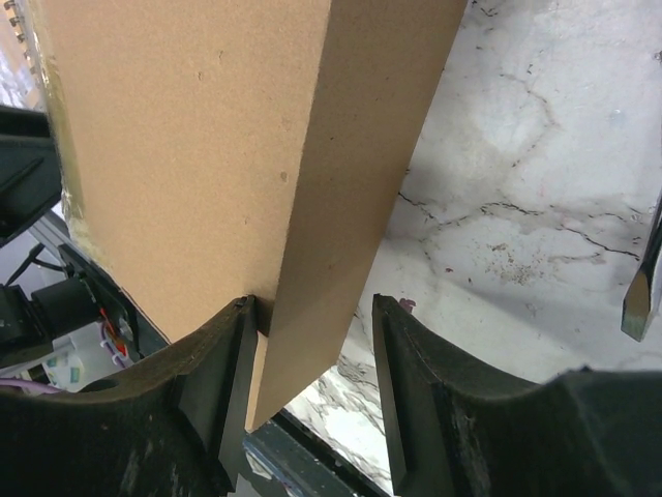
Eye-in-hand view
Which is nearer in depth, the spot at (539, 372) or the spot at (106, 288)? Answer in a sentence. Of the spot at (539, 372) and the spot at (106, 288), the shallower in depth is the spot at (539, 372).
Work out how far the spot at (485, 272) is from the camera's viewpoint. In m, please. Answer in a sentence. The spot at (485, 272) appears at a camera distance of 0.150 metres.
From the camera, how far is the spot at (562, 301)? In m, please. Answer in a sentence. The range from the camera to the spot at (562, 301) is 0.135 metres.
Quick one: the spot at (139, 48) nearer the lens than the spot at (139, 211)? yes
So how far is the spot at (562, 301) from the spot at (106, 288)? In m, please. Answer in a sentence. In the real scene, the spot at (562, 301) and the spot at (106, 288) are separated by 0.478 metres, point to point.
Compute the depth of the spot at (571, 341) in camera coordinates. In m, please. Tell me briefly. The scene depth at the spot at (571, 341) is 0.138 metres.
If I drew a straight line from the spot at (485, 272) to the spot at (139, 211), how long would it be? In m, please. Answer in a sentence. As the crow flies, the spot at (485, 272) to the spot at (139, 211) is 0.153 metres.
